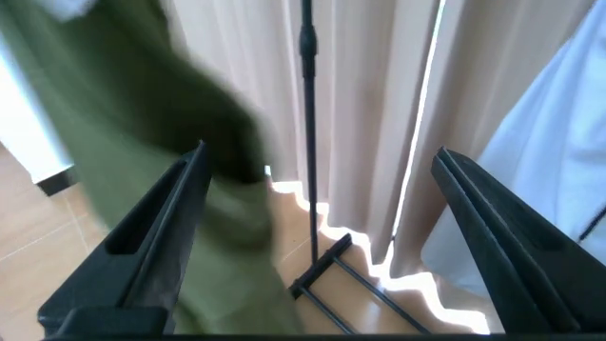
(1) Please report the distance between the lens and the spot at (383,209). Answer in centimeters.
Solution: Roughly 93.0 centimeters from the viewpoint.
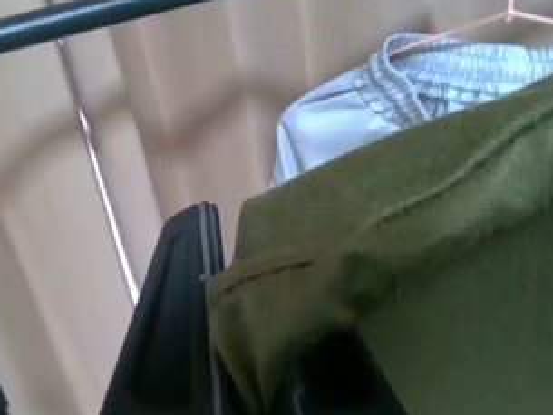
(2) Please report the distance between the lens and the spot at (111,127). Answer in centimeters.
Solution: Roughly 60.2 centimeters from the viewpoint.
